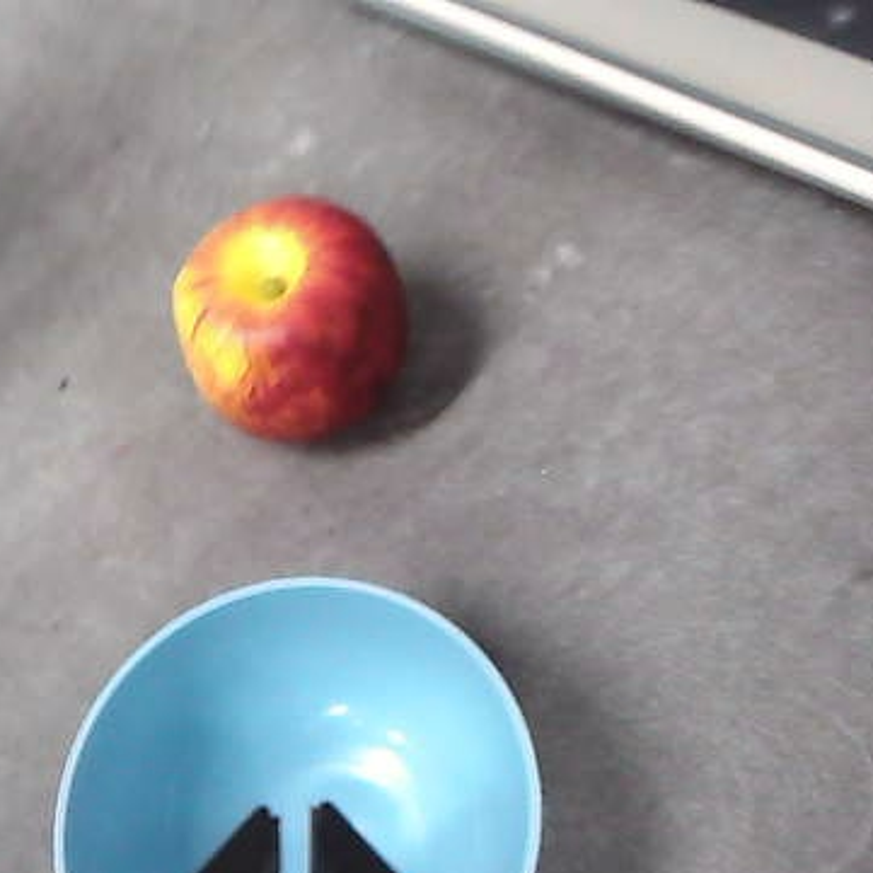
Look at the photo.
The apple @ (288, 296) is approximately 7.0 centimetres in width.
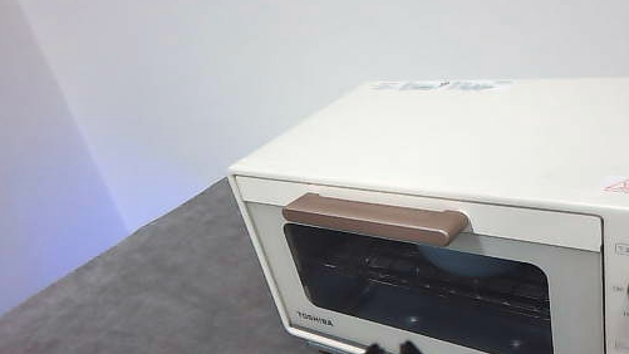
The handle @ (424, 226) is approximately 2.1 centimetres in width.
